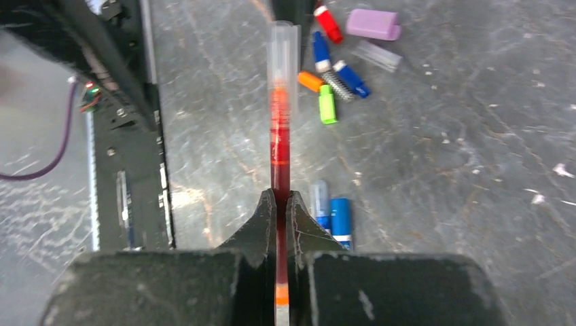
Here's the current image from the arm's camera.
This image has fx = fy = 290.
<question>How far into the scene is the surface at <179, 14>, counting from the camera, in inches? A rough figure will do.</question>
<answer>15 in.</answer>
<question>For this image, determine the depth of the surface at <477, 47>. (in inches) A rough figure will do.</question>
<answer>9 in.</answer>
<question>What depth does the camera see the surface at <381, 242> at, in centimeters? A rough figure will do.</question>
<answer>24 cm.</answer>
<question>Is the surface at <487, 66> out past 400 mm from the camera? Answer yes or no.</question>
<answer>No.</answer>
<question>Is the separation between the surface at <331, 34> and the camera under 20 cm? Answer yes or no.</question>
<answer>No.</answer>
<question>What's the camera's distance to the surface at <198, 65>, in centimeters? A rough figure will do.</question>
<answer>35 cm.</answer>
